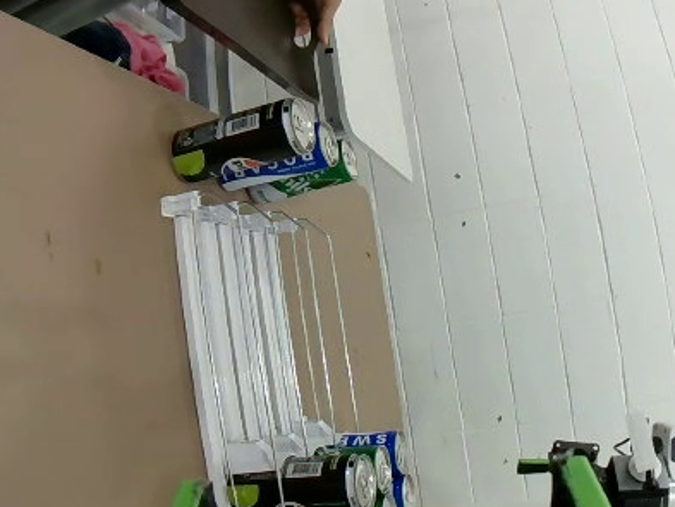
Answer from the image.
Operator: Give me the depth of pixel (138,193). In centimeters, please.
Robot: Somewhere near 54.3 centimeters.
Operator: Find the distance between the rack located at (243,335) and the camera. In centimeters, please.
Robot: That's 66.3 centimeters.
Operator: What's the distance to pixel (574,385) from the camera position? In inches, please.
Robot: Roughly 76.9 inches from the viewpoint.
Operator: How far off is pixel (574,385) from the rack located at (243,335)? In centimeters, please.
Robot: That's roughly 161.0 centimeters.
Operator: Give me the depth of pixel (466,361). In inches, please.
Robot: Approximately 82.0 inches.
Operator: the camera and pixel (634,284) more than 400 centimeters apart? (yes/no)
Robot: No
